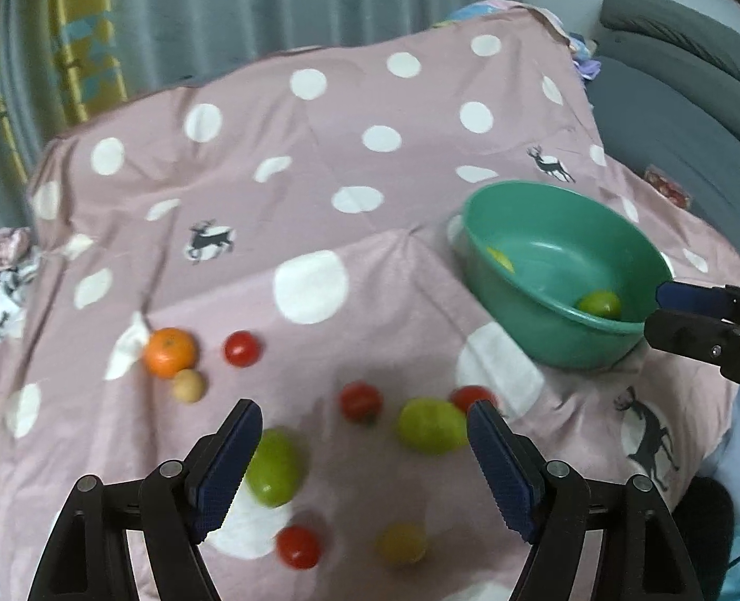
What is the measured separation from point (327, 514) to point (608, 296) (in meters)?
0.29

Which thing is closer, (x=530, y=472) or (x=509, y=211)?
(x=530, y=472)

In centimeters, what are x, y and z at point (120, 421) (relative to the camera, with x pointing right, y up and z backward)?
(-18.9, -8.9, -17.9)

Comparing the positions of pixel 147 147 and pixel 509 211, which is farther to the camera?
pixel 147 147

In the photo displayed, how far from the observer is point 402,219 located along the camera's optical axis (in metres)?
0.38

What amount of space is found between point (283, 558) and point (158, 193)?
57.6cm

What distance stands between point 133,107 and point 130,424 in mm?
537

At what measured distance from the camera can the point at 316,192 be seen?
43.0 cm

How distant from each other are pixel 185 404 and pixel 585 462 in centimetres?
28.8

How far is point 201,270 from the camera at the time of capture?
32.3 centimetres

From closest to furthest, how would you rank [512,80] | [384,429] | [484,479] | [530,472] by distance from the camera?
[530,472]
[484,479]
[384,429]
[512,80]

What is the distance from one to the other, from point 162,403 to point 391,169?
43.7cm

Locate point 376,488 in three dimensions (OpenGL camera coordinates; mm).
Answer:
(4, -118, -179)

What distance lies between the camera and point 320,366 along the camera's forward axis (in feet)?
0.81

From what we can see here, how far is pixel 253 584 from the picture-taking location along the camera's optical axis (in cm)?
12.8

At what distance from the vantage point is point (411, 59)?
20.73 inches

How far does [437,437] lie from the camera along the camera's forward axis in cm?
17.5

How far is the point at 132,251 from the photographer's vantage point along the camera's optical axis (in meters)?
0.36

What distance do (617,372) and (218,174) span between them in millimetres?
612

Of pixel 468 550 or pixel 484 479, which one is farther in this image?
pixel 484 479

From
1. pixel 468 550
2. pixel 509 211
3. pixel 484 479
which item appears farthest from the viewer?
pixel 509 211

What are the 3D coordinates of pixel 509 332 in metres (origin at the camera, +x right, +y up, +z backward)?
(0.104, -0.023, -0.224)

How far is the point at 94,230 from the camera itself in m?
0.40
